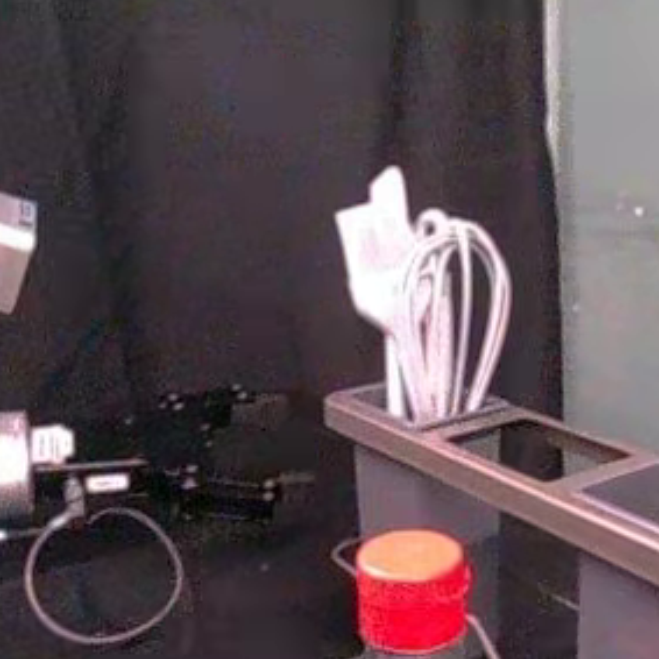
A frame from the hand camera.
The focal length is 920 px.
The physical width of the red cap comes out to 2.8 cm.
